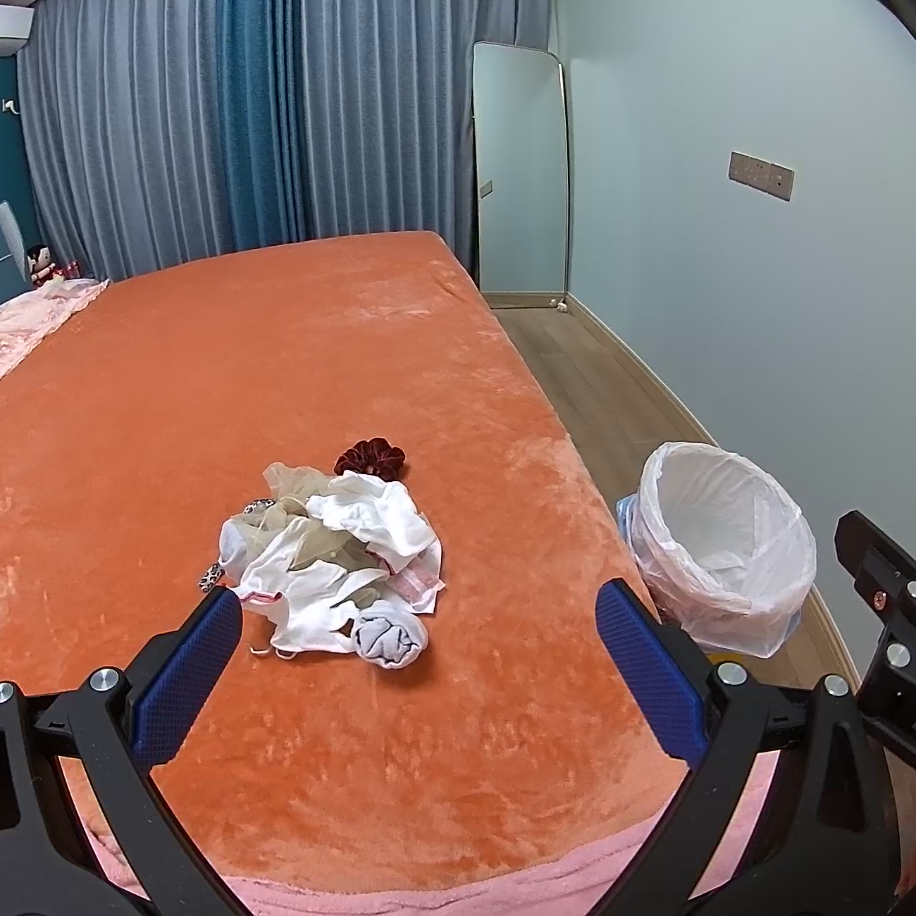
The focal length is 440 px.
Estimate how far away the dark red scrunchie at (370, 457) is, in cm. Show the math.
True span: about 7.4 cm
Opposite edges: (342, 453), (405, 463)
Span in the image = sqrt((405 - 342)^2 + (463 - 453)^2) = 64 px
Depth = focal length * true span / span in the image = 440 * 7.4 / 64 = 50.9 cm
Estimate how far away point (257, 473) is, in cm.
52.0
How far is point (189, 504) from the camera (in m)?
0.480
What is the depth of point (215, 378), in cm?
70.9
